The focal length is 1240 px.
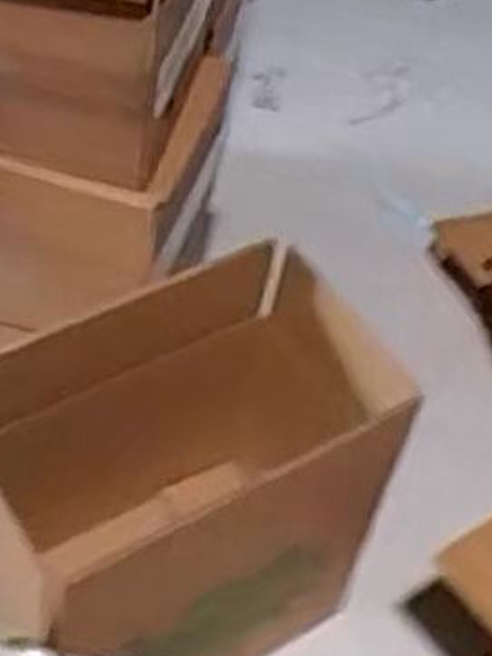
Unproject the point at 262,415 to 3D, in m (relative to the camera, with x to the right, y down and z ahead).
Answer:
(0.011, 0.061, 0.896)

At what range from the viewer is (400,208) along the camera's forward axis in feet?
4.107

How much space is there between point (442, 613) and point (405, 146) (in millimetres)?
644

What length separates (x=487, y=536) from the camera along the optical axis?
81.4 cm

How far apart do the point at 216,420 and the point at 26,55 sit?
1.033 ft

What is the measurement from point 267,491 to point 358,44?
0.782 m

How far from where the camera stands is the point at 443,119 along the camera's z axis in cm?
148.1

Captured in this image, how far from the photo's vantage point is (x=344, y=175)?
127.4 centimetres

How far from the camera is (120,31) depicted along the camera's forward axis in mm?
680

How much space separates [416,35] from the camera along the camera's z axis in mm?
1519

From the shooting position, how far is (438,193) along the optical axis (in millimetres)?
1457

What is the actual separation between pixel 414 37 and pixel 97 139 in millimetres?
851

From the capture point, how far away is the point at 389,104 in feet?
4.580

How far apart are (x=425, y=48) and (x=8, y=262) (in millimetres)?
825

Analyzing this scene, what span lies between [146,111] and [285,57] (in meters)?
0.660

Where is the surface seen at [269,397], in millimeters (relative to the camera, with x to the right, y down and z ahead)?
(16, 47, 888)

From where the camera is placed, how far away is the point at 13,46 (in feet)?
2.330

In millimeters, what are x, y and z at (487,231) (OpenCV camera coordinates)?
(221, -89, 1149)
